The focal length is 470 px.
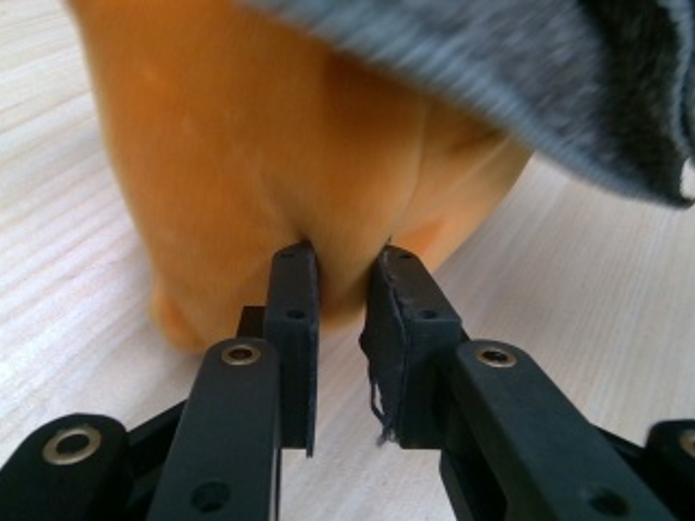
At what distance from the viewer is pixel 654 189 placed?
0.364 feet

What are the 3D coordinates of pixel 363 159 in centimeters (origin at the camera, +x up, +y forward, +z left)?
(2.2, 10.5, -0.3)

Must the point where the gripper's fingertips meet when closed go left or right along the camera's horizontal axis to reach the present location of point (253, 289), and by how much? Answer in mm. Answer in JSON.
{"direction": "left", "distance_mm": 21}

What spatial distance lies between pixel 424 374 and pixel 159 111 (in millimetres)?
80

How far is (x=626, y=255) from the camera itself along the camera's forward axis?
229 millimetres

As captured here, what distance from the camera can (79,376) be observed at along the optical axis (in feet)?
0.41

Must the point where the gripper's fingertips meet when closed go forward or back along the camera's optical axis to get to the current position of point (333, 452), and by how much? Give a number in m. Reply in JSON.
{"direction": "forward", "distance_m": 0.023}

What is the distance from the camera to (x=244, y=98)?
3.93 inches

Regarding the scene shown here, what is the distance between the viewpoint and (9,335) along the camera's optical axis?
0.12 meters

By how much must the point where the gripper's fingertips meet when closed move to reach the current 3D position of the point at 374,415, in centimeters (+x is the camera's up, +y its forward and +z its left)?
(-4.0, 3.1, -1.0)

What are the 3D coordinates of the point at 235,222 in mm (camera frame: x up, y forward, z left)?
(9, 112, 27)

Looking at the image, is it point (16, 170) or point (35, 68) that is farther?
point (35, 68)

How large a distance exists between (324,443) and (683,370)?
150 millimetres

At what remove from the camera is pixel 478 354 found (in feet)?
0.24

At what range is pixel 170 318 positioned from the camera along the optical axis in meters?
0.13

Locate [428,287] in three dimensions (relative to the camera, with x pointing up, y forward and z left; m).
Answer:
(-0.005, 0.088, -0.014)

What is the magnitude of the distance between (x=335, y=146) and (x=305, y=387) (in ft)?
0.17

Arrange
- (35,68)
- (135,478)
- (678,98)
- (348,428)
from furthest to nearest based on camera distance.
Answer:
(35,68), (348,428), (678,98), (135,478)

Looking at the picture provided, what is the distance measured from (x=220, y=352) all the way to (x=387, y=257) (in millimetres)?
44

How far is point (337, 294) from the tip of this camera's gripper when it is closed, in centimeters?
0.7

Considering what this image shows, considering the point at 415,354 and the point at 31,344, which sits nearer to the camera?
the point at 415,354

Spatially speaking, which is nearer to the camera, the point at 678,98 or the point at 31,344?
the point at 678,98

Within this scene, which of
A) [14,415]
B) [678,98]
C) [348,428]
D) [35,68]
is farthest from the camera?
[35,68]

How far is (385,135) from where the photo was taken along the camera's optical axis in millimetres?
103

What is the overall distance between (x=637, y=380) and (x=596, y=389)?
0.067 ft

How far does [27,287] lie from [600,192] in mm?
258

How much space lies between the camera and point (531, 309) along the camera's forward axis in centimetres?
19.2
